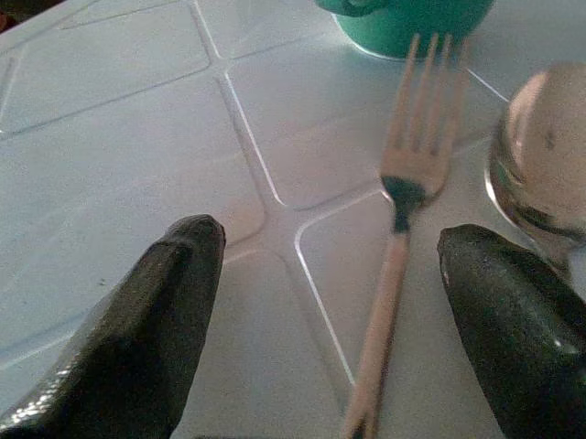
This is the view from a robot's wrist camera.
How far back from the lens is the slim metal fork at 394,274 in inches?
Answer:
4.0in
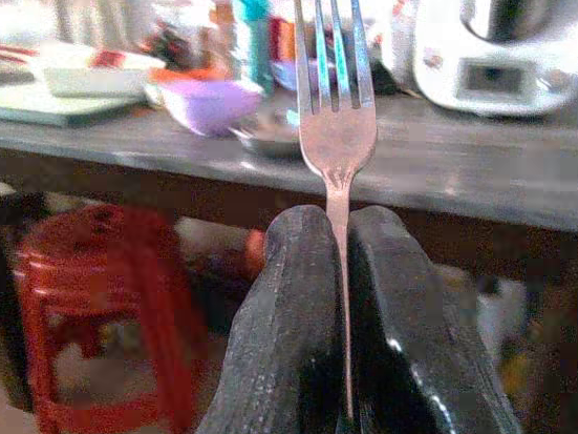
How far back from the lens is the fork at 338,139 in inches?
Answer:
4.6in
